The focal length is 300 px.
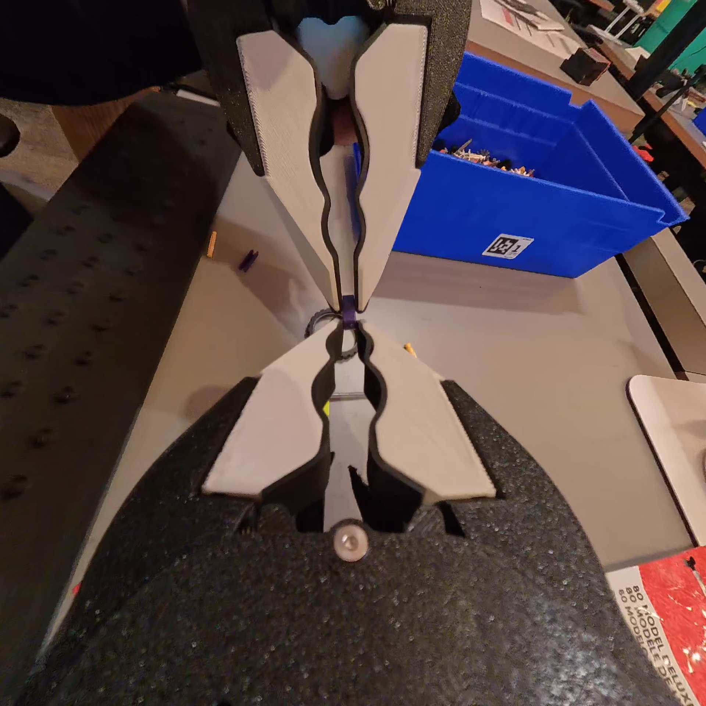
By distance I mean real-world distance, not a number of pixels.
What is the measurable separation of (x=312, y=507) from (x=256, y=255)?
0.197m

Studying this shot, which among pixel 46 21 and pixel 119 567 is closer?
pixel 119 567

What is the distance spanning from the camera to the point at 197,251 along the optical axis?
232 mm

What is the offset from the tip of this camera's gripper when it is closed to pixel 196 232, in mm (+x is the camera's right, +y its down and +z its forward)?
(-124, -80, 81)

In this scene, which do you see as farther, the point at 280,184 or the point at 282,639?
the point at 280,184

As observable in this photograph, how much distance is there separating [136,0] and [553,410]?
1.329ft

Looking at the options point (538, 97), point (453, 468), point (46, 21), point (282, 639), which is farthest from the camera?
point (538, 97)

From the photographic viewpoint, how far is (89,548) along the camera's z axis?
5.78 inches

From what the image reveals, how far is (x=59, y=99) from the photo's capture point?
8.61 inches

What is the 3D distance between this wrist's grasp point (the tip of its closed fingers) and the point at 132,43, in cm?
22.9

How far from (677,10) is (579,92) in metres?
2.718

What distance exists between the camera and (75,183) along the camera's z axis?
0.213 metres

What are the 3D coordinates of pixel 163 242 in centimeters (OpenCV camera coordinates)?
(-13.7, -7.9, 21.3)

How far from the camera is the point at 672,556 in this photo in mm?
223

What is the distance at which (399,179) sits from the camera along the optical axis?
11.7cm

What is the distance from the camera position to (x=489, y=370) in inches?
10.44

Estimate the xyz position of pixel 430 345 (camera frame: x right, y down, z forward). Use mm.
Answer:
(68, -6, 260)

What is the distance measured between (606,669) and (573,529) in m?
0.022

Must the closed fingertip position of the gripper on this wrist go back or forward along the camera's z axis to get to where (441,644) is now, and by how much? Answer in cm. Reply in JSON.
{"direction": "back", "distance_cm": 11.2}

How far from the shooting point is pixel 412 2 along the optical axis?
9.6 centimetres

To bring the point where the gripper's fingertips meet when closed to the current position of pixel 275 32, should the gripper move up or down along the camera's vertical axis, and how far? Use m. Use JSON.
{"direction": "up", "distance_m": 0.092}

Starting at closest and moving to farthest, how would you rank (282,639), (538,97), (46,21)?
1. (282,639)
2. (46,21)
3. (538,97)

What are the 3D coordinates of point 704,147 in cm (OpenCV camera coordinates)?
(158.9, -92.8, 133.9)

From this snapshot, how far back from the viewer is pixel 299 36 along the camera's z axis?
0.114 m

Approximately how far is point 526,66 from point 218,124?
0.567 meters

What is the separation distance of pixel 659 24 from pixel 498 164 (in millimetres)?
3058

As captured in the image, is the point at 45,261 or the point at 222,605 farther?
the point at 45,261
